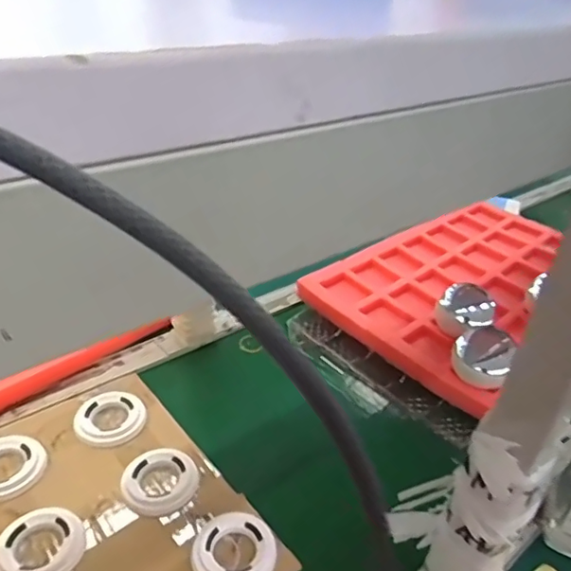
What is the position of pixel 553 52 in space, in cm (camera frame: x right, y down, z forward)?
(11.9, -10.3, 23.5)

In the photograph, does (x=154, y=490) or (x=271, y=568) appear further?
(x=154, y=490)

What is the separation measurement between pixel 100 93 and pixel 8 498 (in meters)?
0.53

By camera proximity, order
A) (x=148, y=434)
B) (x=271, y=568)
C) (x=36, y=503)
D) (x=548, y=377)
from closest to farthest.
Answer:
(x=548, y=377) < (x=271, y=568) < (x=36, y=503) < (x=148, y=434)

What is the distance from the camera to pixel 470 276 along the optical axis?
0.87 metres

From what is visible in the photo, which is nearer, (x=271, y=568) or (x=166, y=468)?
(x=271, y=568)

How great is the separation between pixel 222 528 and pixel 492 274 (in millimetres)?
608

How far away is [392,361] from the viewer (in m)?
0.69

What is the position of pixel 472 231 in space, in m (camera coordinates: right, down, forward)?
(0.340, -0.097, 0.961)

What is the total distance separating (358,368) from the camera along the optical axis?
2.215 ft

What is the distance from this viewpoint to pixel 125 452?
0.57m

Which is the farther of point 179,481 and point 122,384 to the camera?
point 122,384

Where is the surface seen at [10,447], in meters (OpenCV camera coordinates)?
(-0.273, 0.163, 0.555)

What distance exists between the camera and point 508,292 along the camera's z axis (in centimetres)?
83.3

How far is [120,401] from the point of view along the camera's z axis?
61.1cm

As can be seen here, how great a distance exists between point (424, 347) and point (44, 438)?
452mm

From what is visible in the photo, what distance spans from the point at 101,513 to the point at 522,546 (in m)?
0.40

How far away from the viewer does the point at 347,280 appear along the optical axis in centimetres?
80.5

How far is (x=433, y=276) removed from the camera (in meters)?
0.85

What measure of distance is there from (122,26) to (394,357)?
47.6 cm

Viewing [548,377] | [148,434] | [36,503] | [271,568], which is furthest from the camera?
[148,434]

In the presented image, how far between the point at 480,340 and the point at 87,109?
0.58 meters

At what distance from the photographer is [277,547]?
18.80 inches
